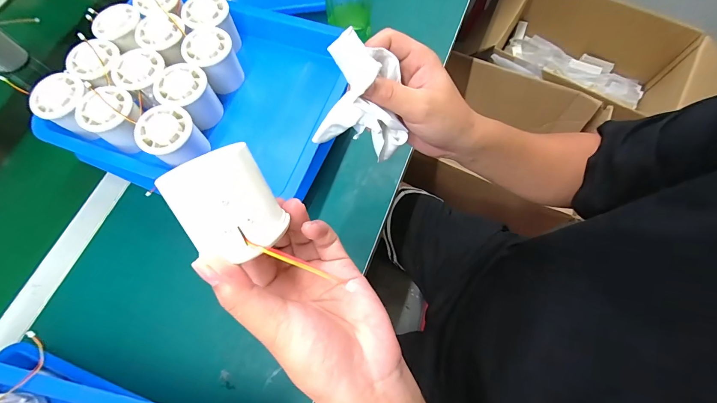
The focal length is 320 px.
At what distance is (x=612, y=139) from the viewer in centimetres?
33.4

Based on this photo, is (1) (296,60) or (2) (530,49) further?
(2) (530,49)

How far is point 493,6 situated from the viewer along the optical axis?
1153 mm

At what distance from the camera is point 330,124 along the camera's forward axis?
0.941 ft

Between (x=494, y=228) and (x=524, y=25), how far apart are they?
93.5 cm

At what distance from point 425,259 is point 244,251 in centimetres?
48.7

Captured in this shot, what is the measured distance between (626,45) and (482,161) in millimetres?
1245

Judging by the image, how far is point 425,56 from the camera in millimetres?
266

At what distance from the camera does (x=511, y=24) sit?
113.6cm

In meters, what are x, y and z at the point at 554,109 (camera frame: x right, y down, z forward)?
(0.532, -0.251, 0.859)

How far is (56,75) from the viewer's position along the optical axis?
1.136ft

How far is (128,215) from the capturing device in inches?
16.58

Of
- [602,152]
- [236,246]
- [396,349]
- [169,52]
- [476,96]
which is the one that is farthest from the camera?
[476,96]

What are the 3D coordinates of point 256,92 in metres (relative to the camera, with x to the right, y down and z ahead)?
(-0.138, -0.147, 0.427)

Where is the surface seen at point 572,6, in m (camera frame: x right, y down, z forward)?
(0.718, -0.655, 1.057)

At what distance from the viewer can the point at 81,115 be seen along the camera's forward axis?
1.113 ft

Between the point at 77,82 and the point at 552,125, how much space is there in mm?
1002

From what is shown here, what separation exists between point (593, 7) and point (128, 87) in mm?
1336

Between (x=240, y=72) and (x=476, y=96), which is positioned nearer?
(x=240, y=72)

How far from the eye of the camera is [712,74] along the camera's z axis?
0.948 meters

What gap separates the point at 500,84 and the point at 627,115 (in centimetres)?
34.3

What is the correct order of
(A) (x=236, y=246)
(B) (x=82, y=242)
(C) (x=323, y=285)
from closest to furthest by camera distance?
(A) (x=236, y=246) → (C) (x=323, y=285) → (B) (x=82, y=242)

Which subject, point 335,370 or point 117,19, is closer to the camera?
point 335,370
